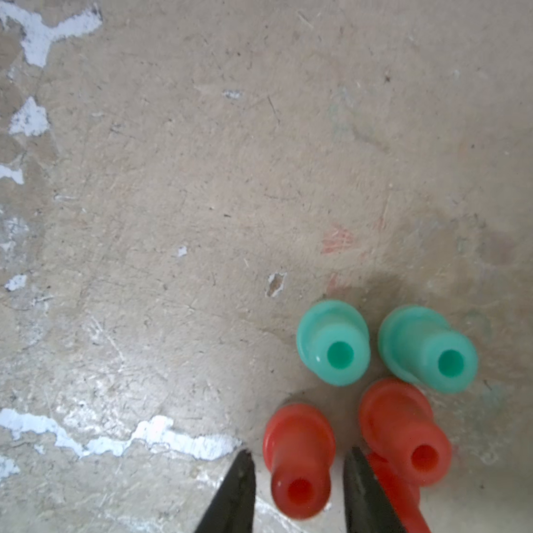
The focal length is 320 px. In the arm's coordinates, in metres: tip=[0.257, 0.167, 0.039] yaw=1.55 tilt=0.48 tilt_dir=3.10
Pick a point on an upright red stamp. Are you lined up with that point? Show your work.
Upright red stamp: at (299, 475)
Going straight down, the gripper lands at: (299, 467)
Error right in the picture ≈ 0.000 m
Error up in the picture ≈ 0.000 m
Picture right, in the arm's axes = (cos(yaw), sin(yaw)) = (cos(1.55), sin(1.55)) = (0.021, 1.000)
Picture up, in the arm's axes = (-sin(yaw), cos(yaw)) = (-1.000, 0.021)
Move = error right * picture right + error up * picture up = 0.000 * (0.021, 1.000) + 0.000 * (-1.000, 0.021) = (0.000, 0.000) m
Goal = tip + move = (0.257, 0.167) + (0.000, 0.000) = (0.257, 0.167) m
Distance to move = sqrt(0.000^2 + 0.000^2) = 0.000 m
Lined up (within 0.02 m)? 0.000 < 0.02, so yes
